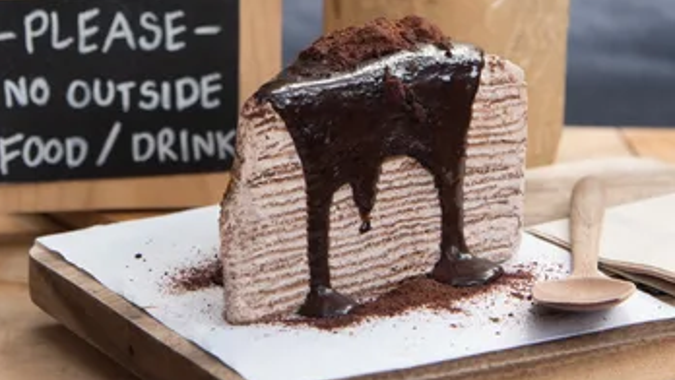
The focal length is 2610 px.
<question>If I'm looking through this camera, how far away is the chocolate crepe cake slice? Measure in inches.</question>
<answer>29.3 inches</answer>
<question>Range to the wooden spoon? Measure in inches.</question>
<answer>30.7 inches</answer>
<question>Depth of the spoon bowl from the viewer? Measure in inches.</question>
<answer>28.9 inches</answer>
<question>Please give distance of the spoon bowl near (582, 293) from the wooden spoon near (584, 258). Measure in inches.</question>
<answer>1.8 inches</answer>
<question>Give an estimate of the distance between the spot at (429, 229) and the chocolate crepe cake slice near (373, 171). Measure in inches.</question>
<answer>1.3 inches</answer>
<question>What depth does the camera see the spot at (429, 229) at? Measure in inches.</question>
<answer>30.1 inches</answer>
